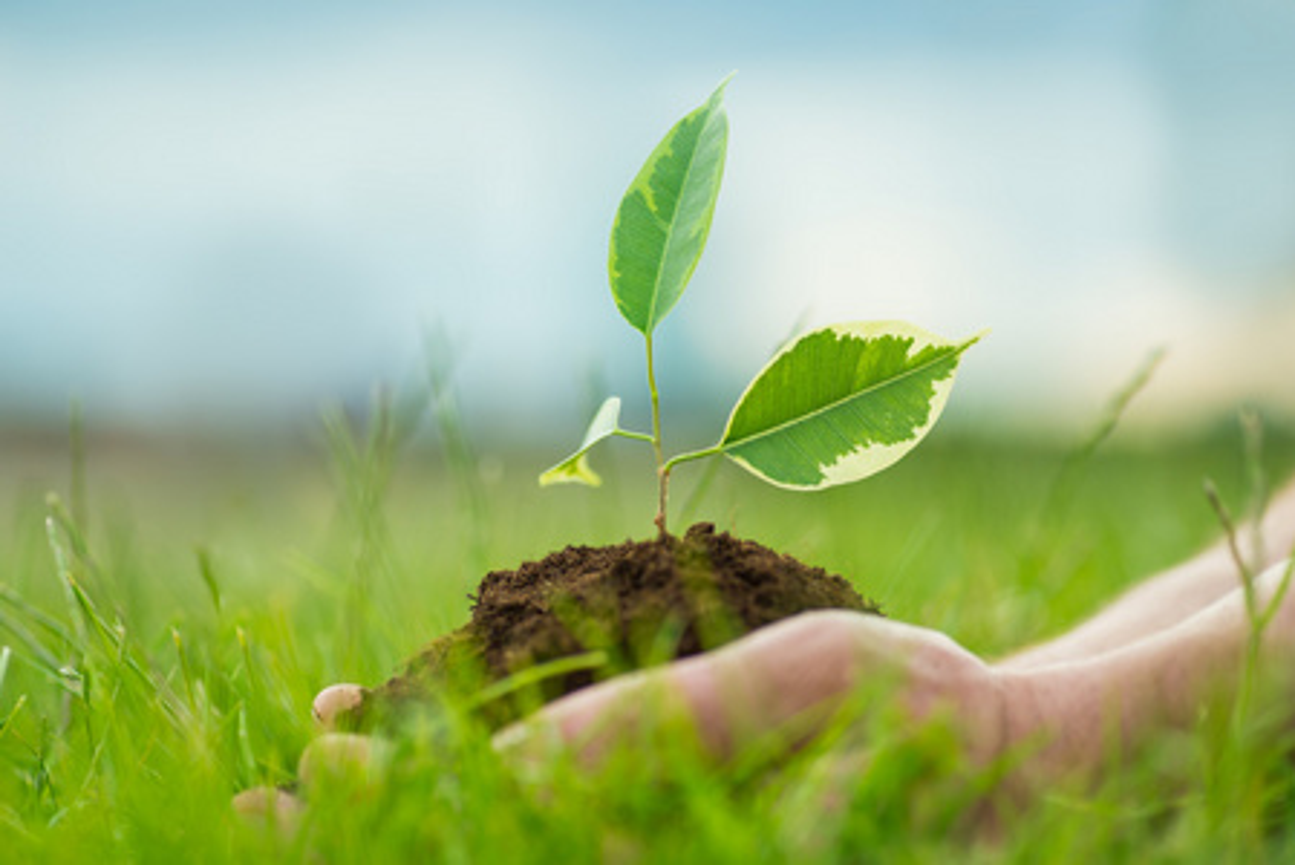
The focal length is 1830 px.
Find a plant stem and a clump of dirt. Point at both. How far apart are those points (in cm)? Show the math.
Plant stem: at (656, 442), depth ≈ 39.1 cm
Clump of dirt: at (604, 621), depth ≈ 36.3 cm
Gap across the image ≈ 3.7 cm
Depth gap = 39.1 − 36.3 = 2.8 cm
Distance = √(gap across the image² + depth gap²) = √(3.7² + 2.8²) = 4.6 cm
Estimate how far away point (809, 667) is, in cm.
34.0
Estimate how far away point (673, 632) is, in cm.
35.8
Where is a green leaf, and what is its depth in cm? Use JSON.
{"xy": [843, 405], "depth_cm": 38.6}
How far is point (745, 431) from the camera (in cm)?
38.9
